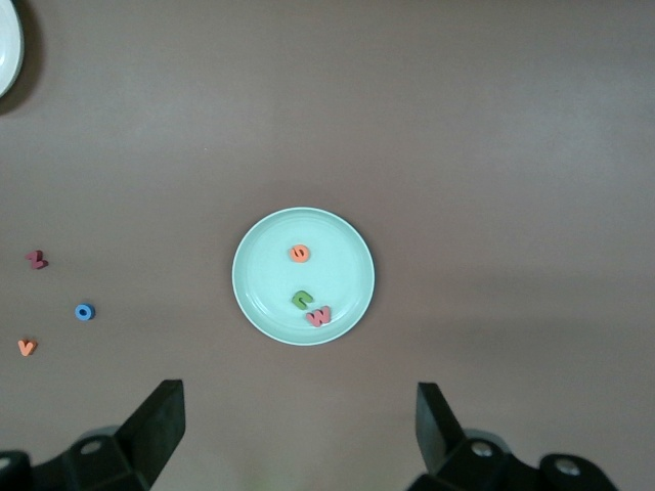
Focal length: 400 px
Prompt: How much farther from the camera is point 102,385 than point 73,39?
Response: Approx. 3.5 inches

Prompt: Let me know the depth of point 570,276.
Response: Approx. 22.1 inches

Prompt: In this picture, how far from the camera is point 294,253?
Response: Approx. 22.2 inches

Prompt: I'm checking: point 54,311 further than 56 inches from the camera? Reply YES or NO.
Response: NO

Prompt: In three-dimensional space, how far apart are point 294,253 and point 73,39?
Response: Approx. 16.5 inches

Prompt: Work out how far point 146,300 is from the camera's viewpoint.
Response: Approx. 23.4 inches

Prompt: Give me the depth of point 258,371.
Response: Approx. 23.9 inches

